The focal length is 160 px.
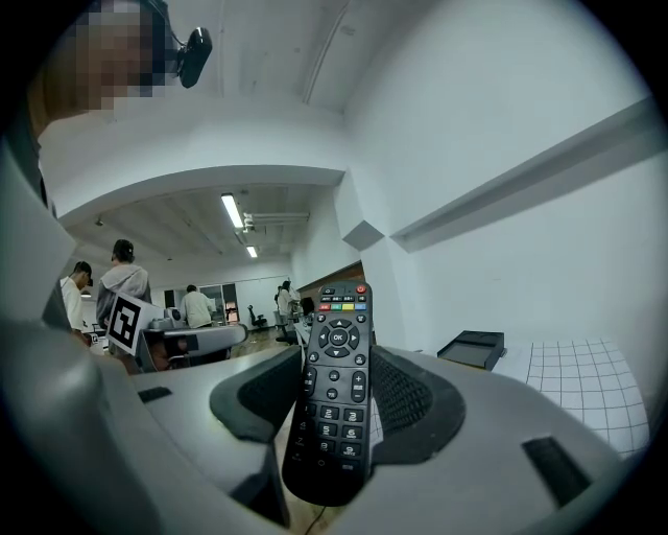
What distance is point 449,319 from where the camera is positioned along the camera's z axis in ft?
2.923

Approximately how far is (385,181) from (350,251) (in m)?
0.918

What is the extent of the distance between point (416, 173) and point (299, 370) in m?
1.073

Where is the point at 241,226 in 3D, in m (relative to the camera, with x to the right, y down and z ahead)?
(-2.057, -0.893, 3.081)

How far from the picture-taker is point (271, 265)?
19.217ft

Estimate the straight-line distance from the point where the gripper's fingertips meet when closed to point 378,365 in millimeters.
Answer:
39

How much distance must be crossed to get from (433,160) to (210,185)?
5.343 ft

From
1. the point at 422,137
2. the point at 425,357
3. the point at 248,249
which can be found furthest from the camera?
the point at 248,249

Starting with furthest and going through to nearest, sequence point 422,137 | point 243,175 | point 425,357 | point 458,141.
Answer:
1. point 243,175
2. point 422,137
3. point 458,141
4. point 425,357

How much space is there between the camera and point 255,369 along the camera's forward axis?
0.062 m

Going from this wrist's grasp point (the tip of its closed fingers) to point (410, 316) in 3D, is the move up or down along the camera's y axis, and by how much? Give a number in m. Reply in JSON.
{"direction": "down", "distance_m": 0.305}

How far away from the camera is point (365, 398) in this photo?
8.1cm

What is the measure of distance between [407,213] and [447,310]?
27.13 inches

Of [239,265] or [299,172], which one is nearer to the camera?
[299,172]

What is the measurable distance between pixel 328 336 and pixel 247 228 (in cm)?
373.3

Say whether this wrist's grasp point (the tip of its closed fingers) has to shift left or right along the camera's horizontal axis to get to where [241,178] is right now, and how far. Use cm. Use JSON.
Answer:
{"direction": "left", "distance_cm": 76.4}

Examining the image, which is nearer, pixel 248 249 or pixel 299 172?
pixel 299 172

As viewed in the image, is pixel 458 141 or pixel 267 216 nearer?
pixel 458 141

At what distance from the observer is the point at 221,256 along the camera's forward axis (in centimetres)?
536.3

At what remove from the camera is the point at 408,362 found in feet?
0.232

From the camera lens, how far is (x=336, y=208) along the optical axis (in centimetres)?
148.3

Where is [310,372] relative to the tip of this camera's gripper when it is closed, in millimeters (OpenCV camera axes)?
(-10, 17, -13)

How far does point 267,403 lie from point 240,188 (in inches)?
113.85

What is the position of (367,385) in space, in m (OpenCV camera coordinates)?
(0.020, 0.074, 0.086)

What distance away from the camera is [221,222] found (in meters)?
3.608

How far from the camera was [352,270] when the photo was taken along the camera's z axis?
213.4 cm

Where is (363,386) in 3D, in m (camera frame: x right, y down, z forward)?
(0.017, 0.075, 0.085)
